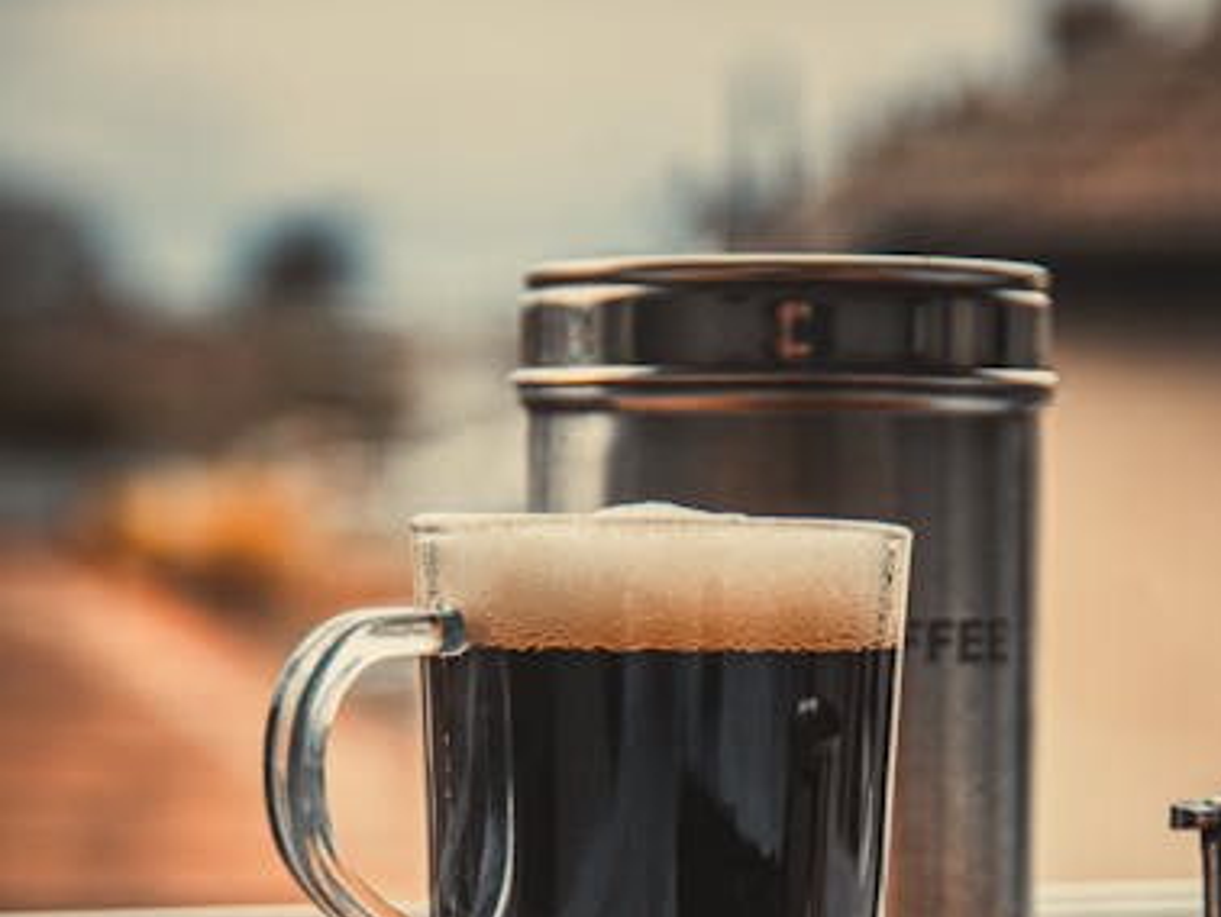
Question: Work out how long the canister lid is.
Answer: 107mm.

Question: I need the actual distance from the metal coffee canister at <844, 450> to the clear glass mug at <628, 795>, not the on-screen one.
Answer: 152mm.

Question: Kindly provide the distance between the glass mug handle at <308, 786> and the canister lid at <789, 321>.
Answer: 173mm.

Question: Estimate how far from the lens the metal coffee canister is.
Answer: 1075mm.

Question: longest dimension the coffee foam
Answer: 88mm.

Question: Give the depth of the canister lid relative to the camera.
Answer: 1063mm.

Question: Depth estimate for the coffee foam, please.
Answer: 951mm.

